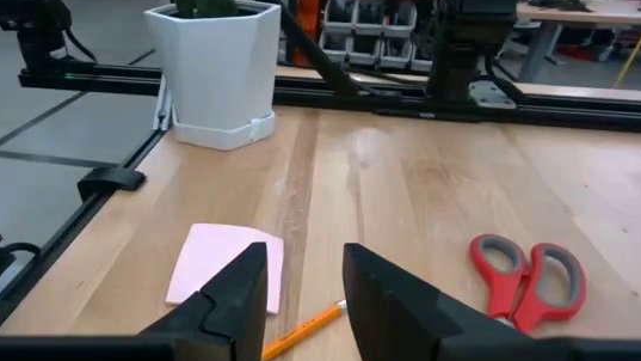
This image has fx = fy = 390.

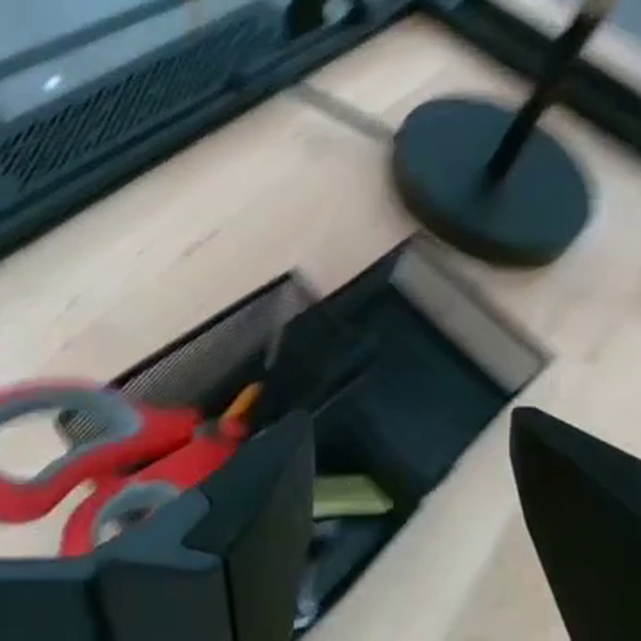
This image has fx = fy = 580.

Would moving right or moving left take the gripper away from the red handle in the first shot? Left.
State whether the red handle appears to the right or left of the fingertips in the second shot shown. Left.
